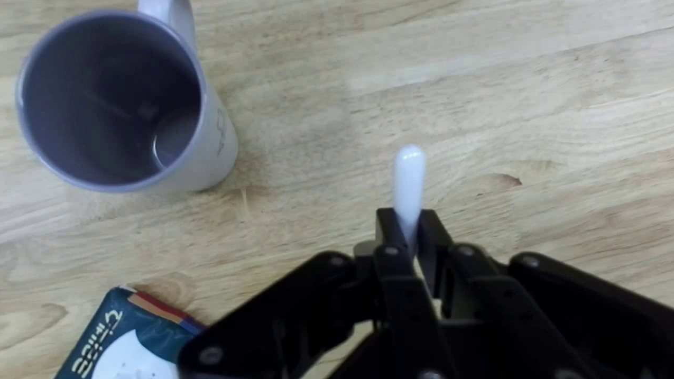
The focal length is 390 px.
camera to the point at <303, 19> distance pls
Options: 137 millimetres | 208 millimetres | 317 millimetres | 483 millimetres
317 millimetres
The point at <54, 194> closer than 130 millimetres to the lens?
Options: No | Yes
No
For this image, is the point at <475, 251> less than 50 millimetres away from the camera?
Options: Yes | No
No
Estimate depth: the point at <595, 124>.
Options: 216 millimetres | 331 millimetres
331 millimetres
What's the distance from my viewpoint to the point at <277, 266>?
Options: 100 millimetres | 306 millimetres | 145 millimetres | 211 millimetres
306 millimetres
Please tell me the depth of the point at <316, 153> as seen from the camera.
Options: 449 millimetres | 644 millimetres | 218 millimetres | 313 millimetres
313 millimetres
